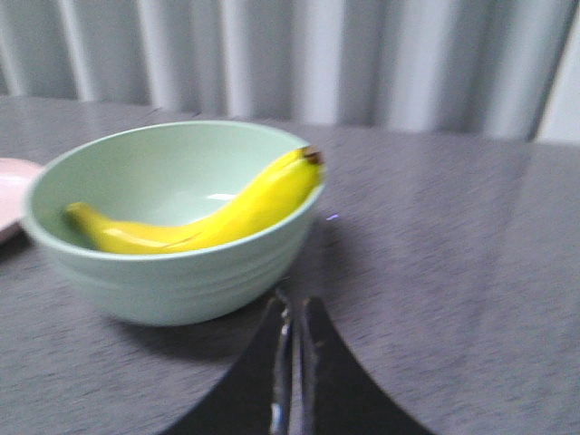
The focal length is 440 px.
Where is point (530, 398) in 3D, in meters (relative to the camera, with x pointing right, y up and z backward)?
(0.140, -0.112, -0.264)

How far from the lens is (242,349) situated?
294mm

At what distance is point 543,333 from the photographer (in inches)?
12.07

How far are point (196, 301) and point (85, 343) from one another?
0.10 meters

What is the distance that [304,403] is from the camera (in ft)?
0.28

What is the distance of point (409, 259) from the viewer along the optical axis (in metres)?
0.38

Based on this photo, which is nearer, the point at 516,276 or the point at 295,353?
the point at 295,353

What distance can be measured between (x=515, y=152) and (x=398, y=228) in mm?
248

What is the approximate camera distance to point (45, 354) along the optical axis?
0.946ft

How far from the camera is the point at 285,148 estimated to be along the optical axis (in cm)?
36.1

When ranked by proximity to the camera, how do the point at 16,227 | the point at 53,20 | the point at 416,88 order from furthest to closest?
the point at 53,20, the point at 416,88, the point at 16,227

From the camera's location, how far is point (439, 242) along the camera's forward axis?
0.40 meters

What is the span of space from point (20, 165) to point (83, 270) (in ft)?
0.99

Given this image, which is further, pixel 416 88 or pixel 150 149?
pixel 416 88

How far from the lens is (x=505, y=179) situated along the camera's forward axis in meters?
0.50

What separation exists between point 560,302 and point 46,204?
1.231 ft

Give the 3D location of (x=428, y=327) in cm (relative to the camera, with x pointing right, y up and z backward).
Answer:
(9.4, -8.3, -31.1)
